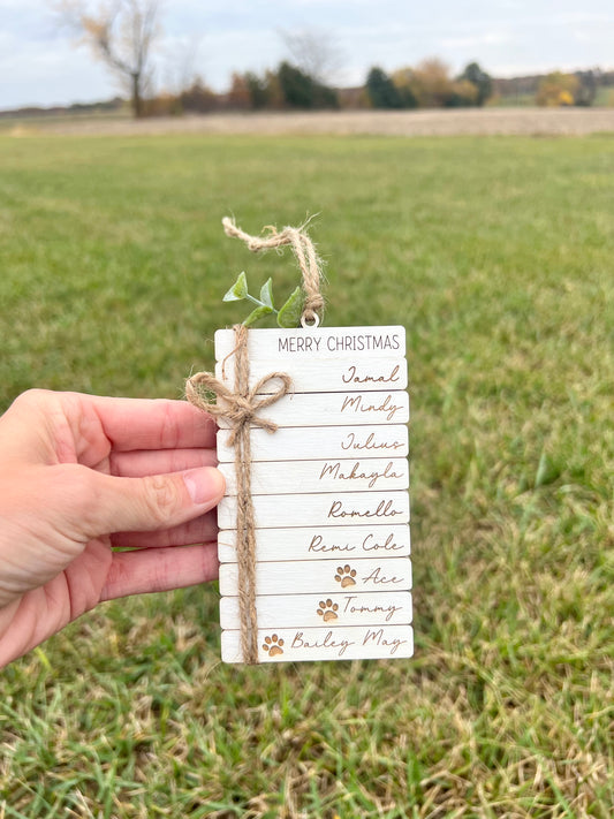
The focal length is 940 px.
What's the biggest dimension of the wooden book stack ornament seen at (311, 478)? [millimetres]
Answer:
about 167 mm
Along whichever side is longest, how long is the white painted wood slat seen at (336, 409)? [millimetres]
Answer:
about 72 mm
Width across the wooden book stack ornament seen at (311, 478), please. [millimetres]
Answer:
about 70 mm
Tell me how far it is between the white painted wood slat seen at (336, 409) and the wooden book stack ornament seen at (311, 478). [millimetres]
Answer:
about 29 mm
